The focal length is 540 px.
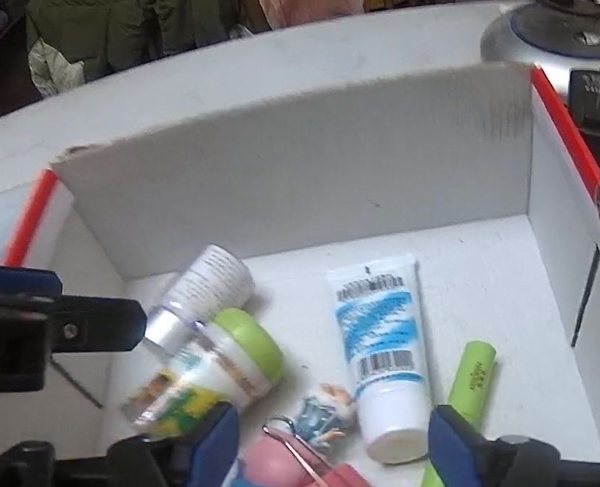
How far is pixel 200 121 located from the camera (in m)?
0.29

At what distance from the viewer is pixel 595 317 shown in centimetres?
21.6

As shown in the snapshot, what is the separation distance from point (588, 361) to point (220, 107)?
401 mm

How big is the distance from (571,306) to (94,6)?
131.3 centimetres

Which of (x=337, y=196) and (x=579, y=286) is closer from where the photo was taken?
(x=579, y=286)

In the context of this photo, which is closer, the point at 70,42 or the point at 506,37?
the point at 506,37

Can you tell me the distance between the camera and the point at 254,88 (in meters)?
0.52

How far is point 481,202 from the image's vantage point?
322mm

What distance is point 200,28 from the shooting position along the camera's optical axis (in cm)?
118.5

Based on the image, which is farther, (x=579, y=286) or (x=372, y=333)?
(x=372, y=333)

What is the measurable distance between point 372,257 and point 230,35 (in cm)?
101.7

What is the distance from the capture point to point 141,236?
0.35m

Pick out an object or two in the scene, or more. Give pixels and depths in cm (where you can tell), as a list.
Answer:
- green cylinder (463, 396)
- silver cap (168, 330): 28.9 cm
- white cardboard box (303, 141): 29.7 cm
- pink pig toy (267, 472): 22.8 cm
- green-lidded jar (208, 366): 25.6 cm

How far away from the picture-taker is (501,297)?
0.961ft

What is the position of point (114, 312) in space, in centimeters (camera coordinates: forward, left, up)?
(18.4, 6.6, -2.4)

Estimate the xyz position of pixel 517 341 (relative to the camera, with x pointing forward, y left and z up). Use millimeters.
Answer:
(272, -116, -52)

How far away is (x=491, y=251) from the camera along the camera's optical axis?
1.035 ft

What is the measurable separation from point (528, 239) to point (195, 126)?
8.17 inches
